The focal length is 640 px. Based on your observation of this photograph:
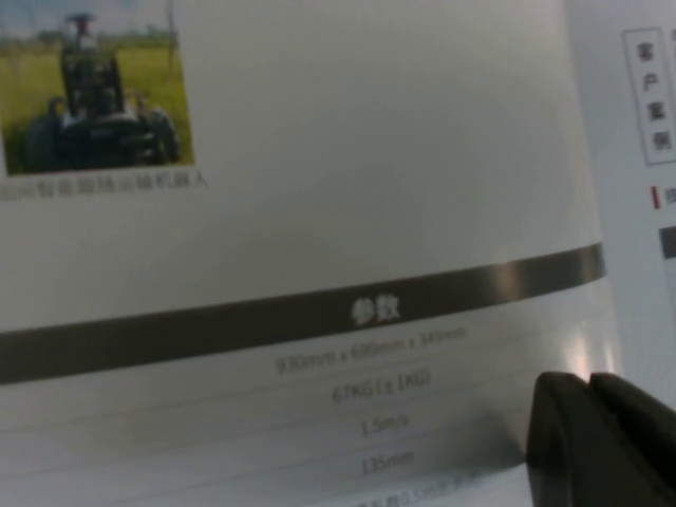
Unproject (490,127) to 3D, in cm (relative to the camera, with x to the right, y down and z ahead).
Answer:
(3.5, -3.0, 14.3)

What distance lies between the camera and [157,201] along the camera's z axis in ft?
0.394

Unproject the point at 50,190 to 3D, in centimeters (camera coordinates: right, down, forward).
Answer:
(-4.9, -1.2, 11.1)

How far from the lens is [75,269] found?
0.378 ft

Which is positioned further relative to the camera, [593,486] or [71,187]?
[71,187]

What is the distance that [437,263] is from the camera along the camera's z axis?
0.136m

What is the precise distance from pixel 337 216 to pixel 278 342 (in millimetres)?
28

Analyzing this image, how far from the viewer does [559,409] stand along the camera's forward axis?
98 millimetres

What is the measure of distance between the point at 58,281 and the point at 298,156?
0.165 feet

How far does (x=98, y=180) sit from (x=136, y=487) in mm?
55

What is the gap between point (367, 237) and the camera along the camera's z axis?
13.1 centimetres

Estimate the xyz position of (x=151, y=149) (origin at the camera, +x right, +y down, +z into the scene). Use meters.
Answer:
(-0.033, -0.021, 0.118)

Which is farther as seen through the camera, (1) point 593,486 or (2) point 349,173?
(2) point 349,173

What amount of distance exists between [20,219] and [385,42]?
0.076 meters

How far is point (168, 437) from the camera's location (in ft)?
0.384

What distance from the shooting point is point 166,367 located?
0.389ft

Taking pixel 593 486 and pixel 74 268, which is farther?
pixel 74 268

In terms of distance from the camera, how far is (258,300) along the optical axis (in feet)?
0.402

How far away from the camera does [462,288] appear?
13.7 centimetres

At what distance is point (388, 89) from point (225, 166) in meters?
0.038
